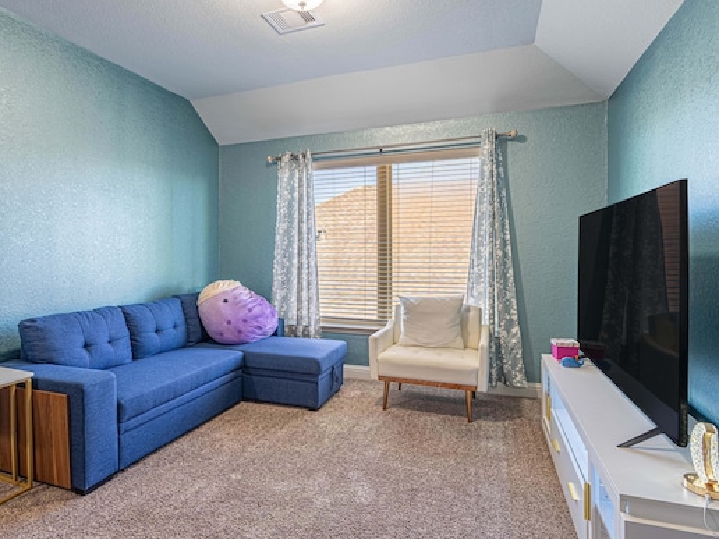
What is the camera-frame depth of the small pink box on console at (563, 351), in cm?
282.4
